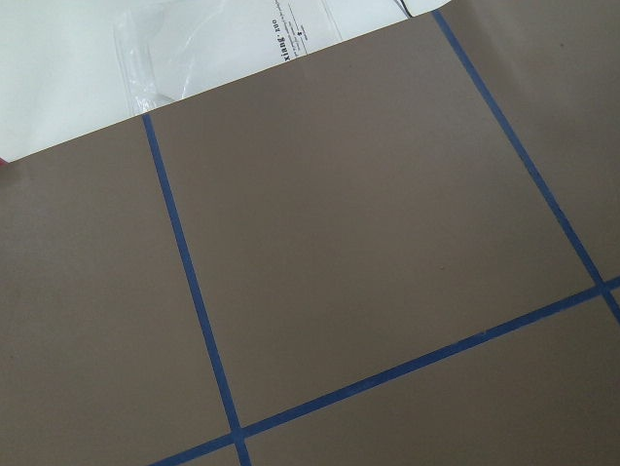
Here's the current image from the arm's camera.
Relative to the camera, point (0,195) is deeper than point (545,438) by 13.3 cm.
Relative to the camera, point (91,84) sits at a depth of 72.4 cm.
Point (90,159) is at a depth of 56.3 cm.
Out of point (326,83) and point (227,366), the one further from the camera is point (326,83).
From where the picture was taken, point (40,312) is about 50.3 cm away.
